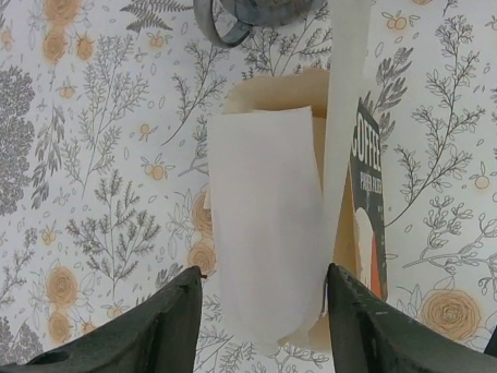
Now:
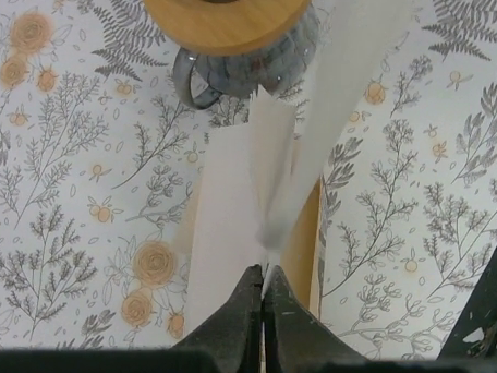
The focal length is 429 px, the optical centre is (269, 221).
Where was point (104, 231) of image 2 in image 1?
[160, 189]
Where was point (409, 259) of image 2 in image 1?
[479, 174]
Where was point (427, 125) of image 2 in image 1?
[489, 17]
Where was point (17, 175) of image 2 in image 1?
[76, 146]
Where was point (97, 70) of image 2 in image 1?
[128, 27]
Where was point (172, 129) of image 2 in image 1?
[209, 74]
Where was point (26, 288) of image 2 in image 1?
[101, 251]
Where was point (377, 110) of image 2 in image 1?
[427, 11]
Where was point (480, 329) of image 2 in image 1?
out of view
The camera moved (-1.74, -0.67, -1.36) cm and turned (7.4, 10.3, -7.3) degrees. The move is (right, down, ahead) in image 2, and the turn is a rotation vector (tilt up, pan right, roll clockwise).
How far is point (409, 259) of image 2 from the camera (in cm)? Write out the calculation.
Match in image 1: (479, 174)
Lens distortion: small
With the camera's turn undone = (479, 174) rotated by (-7.4, -10.3, 7.3) degrees = (391, 251)
Shift in x = 391 - 409 = -18 px
Pixels from centre = 391 - 269 = 122 px
Depth = (focal length · move right - pixels from centre · move ahead) / shift = (429 · (-1.74) - 122 · (-1.36)) / (-18) = (-746.46 - (-165.92)) / (-18) = -580.54 / (-18) = 32.3 cm
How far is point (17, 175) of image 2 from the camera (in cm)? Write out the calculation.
Match in image 1: (76, 146)
Lens distortion: small
With the camera's turn undone = (76, 146) rotated by (-7.4, -10.3, 7.3) degrees = (-12, 166)
Shift in x = -12 - 17 = -29 px
Pixels from centre = -12 - 269 = -281 px
Depth = (focal length · move right - pixels from centre · move ahead) / shift = (429 · (-1.74) - (-281) · (-1.36)) / (-29) = (-746.46 - 382.16) / (-29) = -1128.62 / (-29) = 38.9 cm
